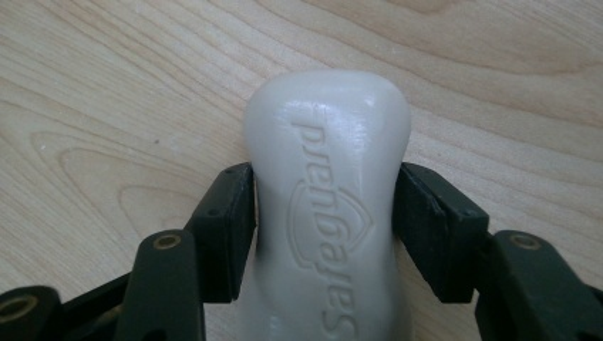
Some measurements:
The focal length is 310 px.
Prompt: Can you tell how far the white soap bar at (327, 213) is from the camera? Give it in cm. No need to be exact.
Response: 8 cm

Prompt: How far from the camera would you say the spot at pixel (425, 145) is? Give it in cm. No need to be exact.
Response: 11 cm

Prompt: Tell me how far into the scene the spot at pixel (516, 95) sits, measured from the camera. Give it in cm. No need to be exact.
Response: 11 cm

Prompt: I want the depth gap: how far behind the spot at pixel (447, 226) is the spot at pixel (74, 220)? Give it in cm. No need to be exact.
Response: 5 cm

